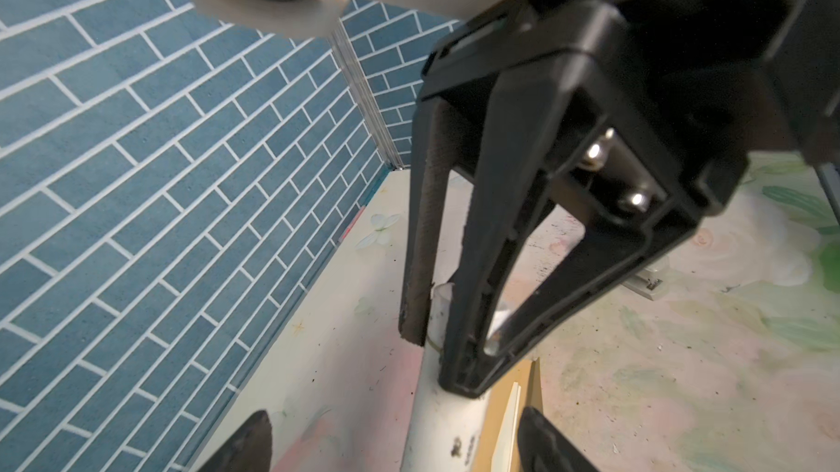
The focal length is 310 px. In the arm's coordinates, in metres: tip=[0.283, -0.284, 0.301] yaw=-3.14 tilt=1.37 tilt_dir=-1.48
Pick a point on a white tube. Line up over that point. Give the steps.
White tube: pixel (448, 415)
Going straight down, the gripper lands at: (411, 447)
Offset right in the picture ≈ 0.016 m
Offset up in the picture ≈ 0.004 m
Picture right, in the arm's axes = (cos(yaw), sin(yaw)) = (cos(-3.14), sin(-3.14)) = (-1.000, -0.002)
Picture up, in the arm's axes = (-sin(yaw), cos(yaw)) = (0.002, -1.000)
Move = offset right × picture right + offset up × picture up = 0.016 × (-1.000, -0.002) + 0.004 × (0.002, -1.000) = (-0.016, -0.004) m
Goal = tip + move = (0.283, -0.284) + (-0.016, -0.004) = (0.267, -0.288) m
Length of the move = √((-0.016)² + (-0.004)²) = 0.016 m
Lined up to begin with (within 0.02 m)? 0.016 < 0.02, so yes
